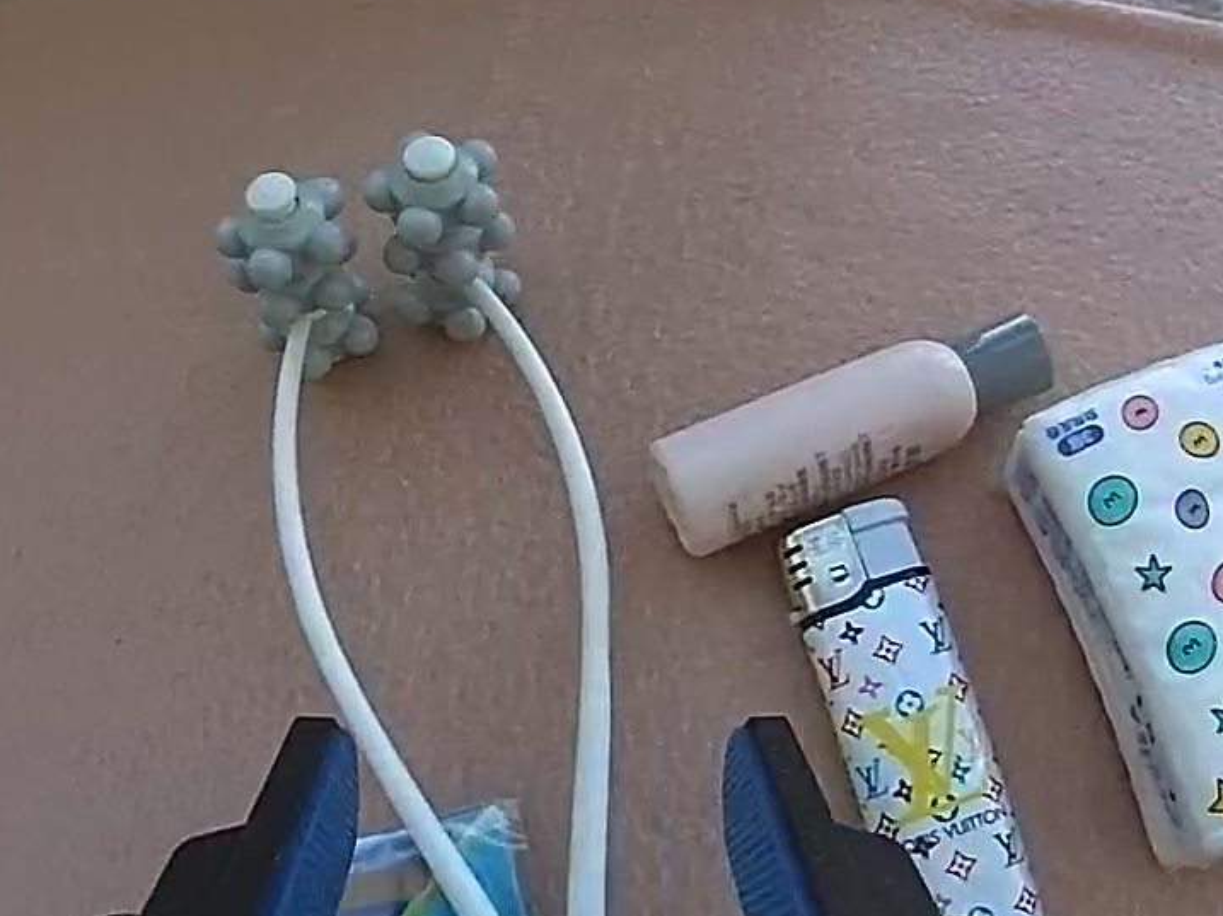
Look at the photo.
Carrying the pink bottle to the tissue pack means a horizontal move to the right in the frame.
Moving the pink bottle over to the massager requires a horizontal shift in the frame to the left.
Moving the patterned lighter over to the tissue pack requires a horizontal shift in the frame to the right.
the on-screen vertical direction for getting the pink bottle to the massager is down
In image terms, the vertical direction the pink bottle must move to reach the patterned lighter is down.
